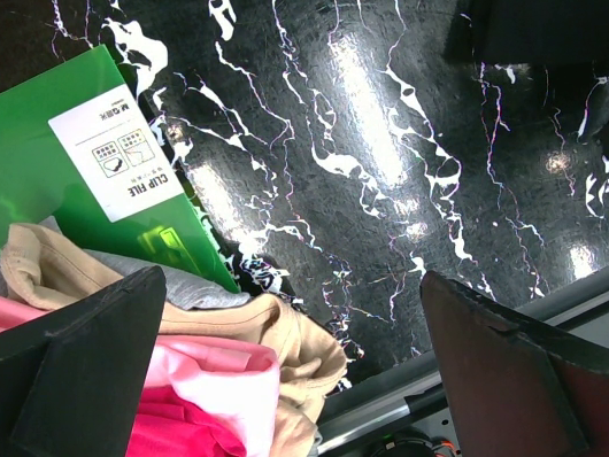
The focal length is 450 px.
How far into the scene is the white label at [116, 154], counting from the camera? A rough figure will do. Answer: It's roughly 266 mm from the lens.
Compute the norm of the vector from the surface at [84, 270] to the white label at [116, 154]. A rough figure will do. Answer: Somewhere around 71 mm.
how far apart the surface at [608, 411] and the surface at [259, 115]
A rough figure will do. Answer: 250 mm
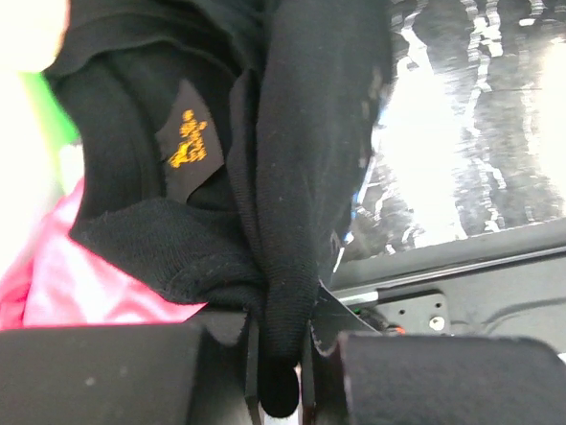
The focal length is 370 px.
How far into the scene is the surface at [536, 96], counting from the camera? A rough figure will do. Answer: It's roughly 350 mm from the lens.
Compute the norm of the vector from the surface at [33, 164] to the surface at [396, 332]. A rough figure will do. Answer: Somewhere around 469 mm.
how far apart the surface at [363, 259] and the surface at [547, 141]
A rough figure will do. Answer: 217 mm
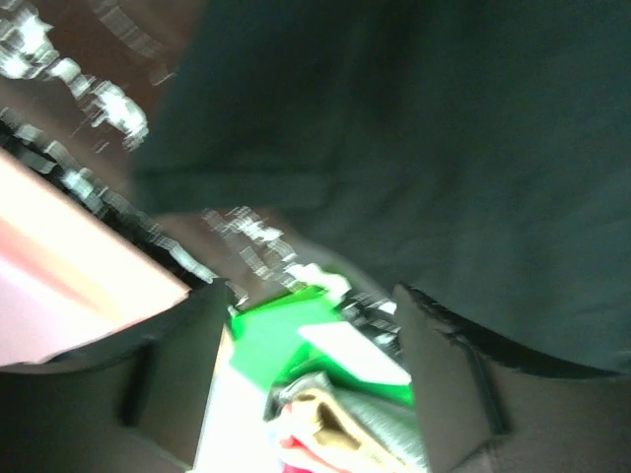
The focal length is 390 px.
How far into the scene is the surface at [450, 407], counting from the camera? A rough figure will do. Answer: It's roughly 87 mm from the lens.
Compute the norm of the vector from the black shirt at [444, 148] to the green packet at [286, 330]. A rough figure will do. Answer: Somewhere around 199 mm.
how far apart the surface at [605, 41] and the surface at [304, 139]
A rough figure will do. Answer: 107 mm
